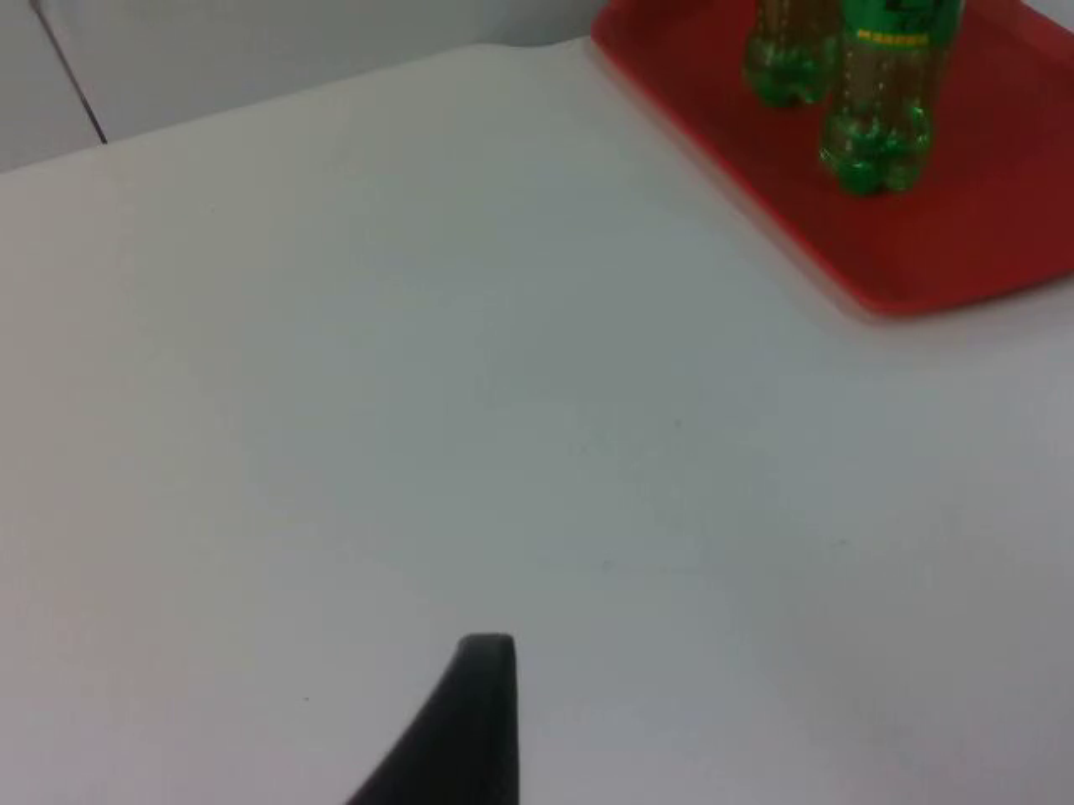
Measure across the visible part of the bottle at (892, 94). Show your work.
Actual size ≈ 5.5 cm
Endpoints: (832, 85), (933, 101)
Size in pixels = √((933 - 832)² + (101 - 85)²) = 102 px
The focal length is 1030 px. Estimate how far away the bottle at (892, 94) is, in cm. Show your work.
Distance from the camera = focal length × actual size / size in pixels = 1030 × 5.5 / 102 = 55.5 cm
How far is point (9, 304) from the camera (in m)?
0.61
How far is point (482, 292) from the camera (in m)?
0.57
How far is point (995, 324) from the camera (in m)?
0.52
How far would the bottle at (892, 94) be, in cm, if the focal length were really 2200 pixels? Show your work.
Distance from the camera = focal length × actual size / size in pixels = 2200 × 5.5 / 102 = 118.6 cm
